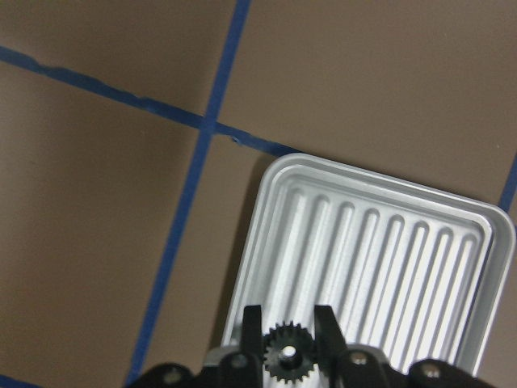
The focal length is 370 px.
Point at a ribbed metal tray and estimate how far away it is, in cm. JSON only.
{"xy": [408, 259], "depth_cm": 29.2}
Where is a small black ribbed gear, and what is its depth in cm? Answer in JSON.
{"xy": [284, 367], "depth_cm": 14.7}
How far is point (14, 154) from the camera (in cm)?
27.8
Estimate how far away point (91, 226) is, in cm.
28.4
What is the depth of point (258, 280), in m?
0.289
